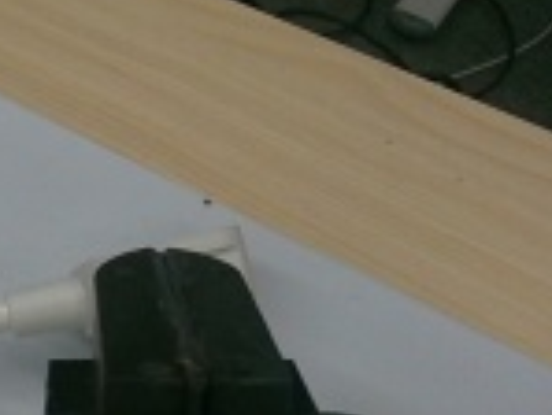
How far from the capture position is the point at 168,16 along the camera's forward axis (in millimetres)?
296

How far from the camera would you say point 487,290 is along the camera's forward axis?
24.9cm

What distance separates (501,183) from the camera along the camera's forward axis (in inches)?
10.79

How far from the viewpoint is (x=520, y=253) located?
0.259 meters

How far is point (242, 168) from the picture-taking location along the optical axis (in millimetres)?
261

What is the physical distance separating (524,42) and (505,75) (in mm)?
81

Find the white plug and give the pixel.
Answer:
(227, 242)

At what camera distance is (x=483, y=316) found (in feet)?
0.800

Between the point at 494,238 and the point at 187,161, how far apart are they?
9.5 centimetres

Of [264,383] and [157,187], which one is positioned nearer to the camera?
[264,383]

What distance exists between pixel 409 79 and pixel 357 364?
0.127 metres

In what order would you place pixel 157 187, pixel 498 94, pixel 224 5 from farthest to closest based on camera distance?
1. pixel 498 94
2. pixel 224 5
3. pixel 157 187

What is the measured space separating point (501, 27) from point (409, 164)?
1.127 meters

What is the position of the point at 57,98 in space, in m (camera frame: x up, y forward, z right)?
(0.037, 0.265, -0.073)

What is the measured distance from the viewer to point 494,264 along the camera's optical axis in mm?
255

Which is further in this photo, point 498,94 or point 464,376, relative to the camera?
point 498,94

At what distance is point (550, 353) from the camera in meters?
0.240

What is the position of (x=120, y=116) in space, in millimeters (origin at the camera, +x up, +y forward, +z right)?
(30, 265, -52)
